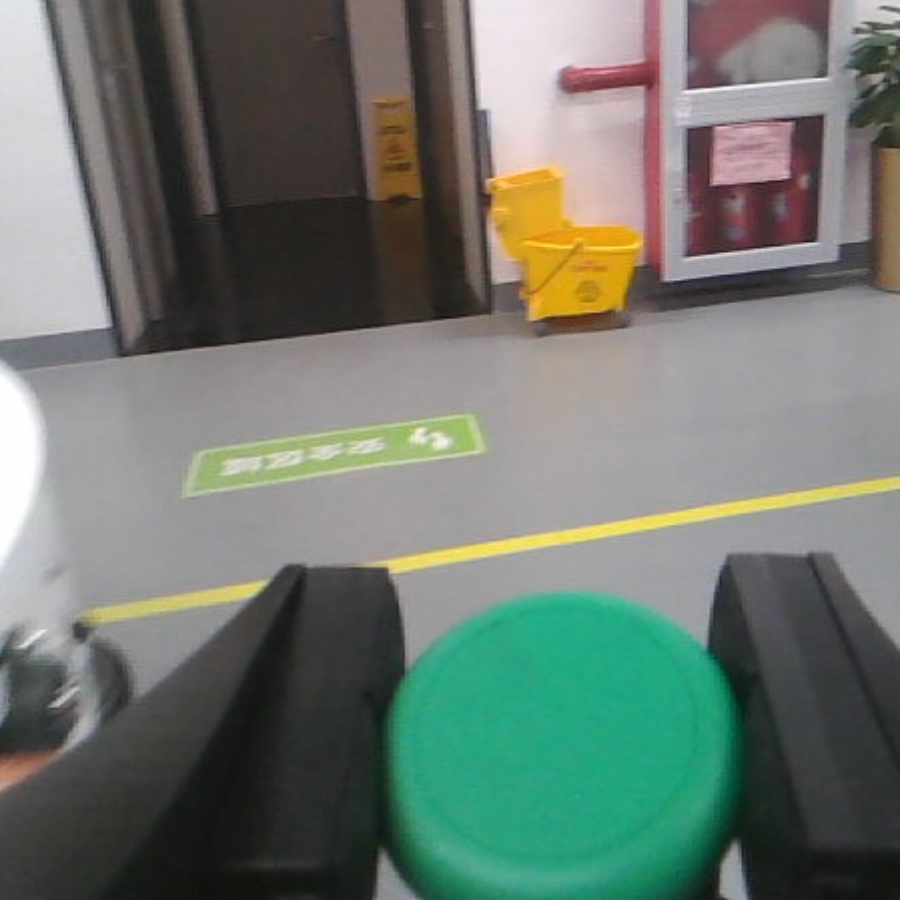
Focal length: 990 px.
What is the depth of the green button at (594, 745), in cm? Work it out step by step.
Physical size ≈ 3.2 cm
Opposite edges: (387, 745), (738, 745)
Size in pixels = 738 - 387 = 351 px
Distance from the camera = focal length · physical size / size in pixels = 990 · 3.2 / 351 = 9.0 cm
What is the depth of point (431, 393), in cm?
300.4
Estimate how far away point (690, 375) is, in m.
3.030
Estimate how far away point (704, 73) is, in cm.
339.3
